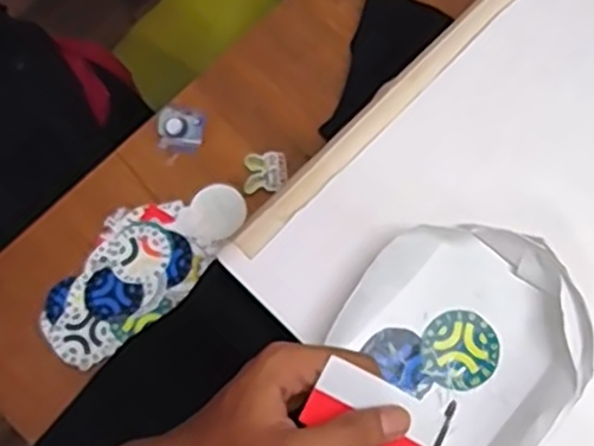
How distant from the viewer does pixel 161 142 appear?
0.802 metres

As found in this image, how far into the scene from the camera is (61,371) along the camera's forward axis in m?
0.742

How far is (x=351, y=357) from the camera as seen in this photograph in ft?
1.386

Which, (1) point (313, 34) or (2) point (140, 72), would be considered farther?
(2) point (140, 72)

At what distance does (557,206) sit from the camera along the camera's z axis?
58.7 centimetres

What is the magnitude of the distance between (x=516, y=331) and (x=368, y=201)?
0.496 feet

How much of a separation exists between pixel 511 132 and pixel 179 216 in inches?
13.40

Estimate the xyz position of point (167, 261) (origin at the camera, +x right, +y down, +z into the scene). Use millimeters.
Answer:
(-124, 38, 762)

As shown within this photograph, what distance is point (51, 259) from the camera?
0.775 m

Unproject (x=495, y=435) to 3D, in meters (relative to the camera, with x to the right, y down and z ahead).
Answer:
(0.140, 0.151, 0.534)

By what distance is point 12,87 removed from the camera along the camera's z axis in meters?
1.040

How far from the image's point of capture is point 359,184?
60.9cm

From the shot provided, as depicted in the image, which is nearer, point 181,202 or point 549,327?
point 549,327

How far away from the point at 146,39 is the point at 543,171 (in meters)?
1.183

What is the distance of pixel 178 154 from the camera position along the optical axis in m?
0.807

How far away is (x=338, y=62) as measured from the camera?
0.817 metres

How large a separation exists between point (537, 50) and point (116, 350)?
464 mm

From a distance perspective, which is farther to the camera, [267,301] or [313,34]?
[313,34]

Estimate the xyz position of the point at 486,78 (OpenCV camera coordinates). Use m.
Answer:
(0.155, -0.117, 0.623)

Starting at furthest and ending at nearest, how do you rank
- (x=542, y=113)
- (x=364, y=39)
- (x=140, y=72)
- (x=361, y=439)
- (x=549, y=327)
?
(x=140, y=72) > (x=364, y=39) > (x=542, y=113) > (x=549, y=327) > (x=361, y=439)

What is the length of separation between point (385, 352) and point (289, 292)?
0.088m

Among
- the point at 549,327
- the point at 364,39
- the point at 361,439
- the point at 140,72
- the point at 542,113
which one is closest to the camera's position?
the point at 361,439

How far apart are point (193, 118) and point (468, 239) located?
0.340m
